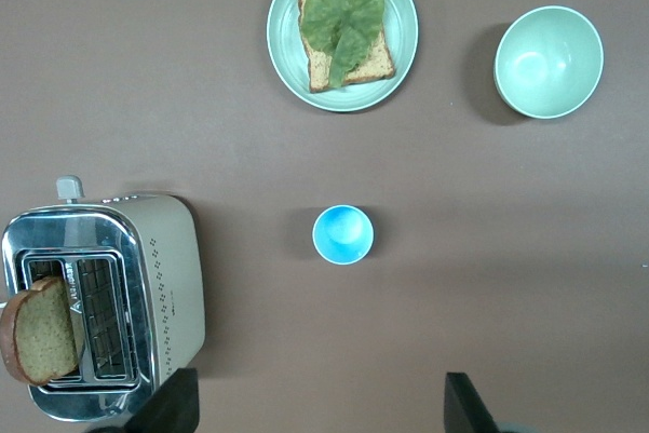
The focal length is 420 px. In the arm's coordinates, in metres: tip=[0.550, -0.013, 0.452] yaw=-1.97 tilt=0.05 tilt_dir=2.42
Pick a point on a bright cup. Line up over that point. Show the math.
Bright cup: at (345, 234)
Where the gripper would land: (346, 238)
Offset right in the image ~ -0.002 m
Offset up in the image ~ 0.006 m
Image right, in the arm's axes = (cos(yaw), sin(yaw)) = (cos(-1.97), sin(-1.97)) = (-0.389, -0.921)
Image up, in the arm's axes = (-sin(yaw), cos(yaw)) = (0.921, -0.389)
Move = offset right * image right + offset up * image up = -0.002 * (-0.389, -0.921) + 0.006 * (0.921, -0.389) = (0.006, 0.000) m
Goal = tip + move = (0.550, -0.013) + (0.006, 0.000) = (0.556, -0.013) m
Length of the move = sqrt(0.006**2 + 0.000**2) = 0.006 m
Lined up to begin with (within 0.02 m)? 0.006 < 0.02, so yes
